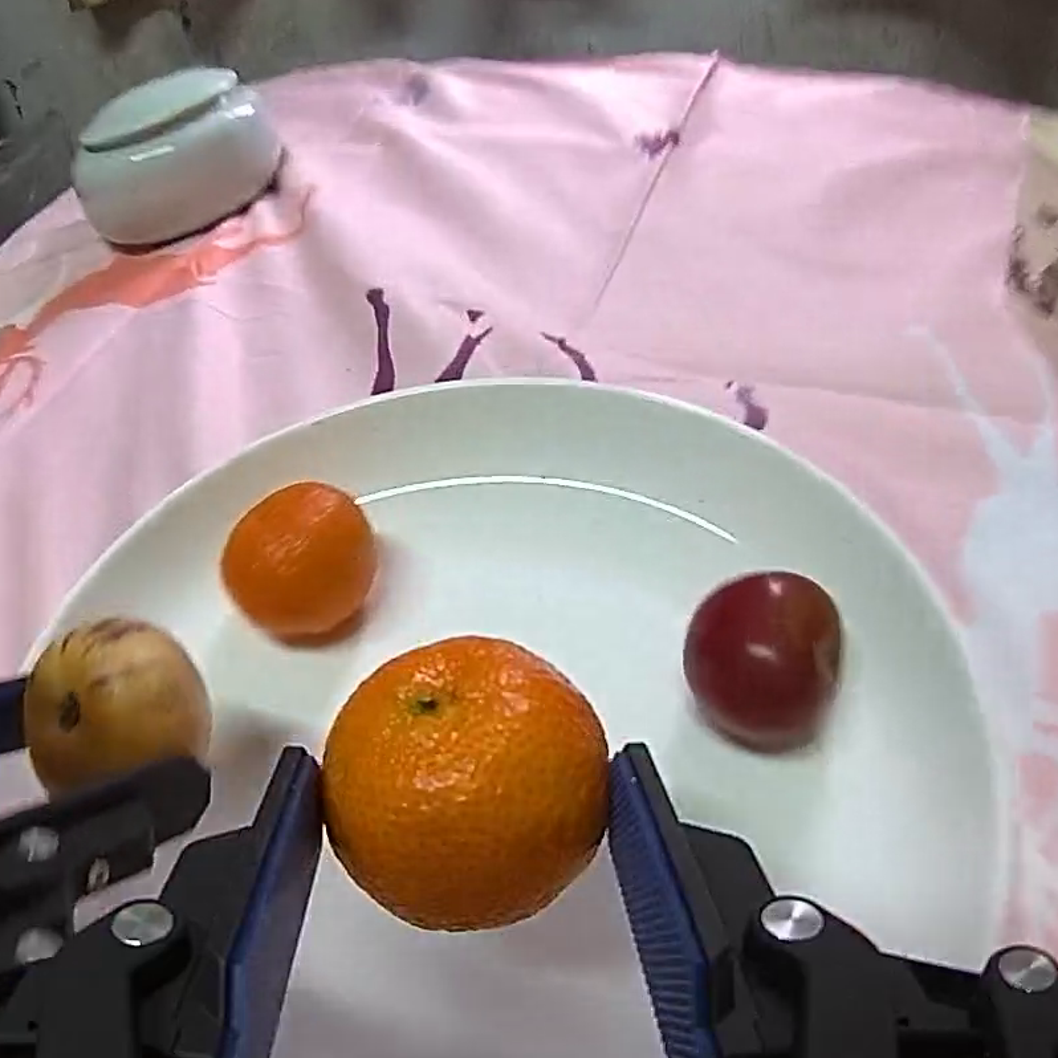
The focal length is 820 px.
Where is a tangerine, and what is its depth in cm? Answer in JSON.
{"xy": [298, 558], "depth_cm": 21.6}
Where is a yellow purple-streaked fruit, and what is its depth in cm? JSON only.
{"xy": [112, 700], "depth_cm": 15.5}
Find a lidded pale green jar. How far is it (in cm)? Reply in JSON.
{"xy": [179, 158], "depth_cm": 41.8}
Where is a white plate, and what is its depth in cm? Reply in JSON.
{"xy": [881, 558], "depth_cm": 19.0}
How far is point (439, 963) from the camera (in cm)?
17.2
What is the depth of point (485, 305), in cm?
33.5
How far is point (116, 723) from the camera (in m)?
0.15
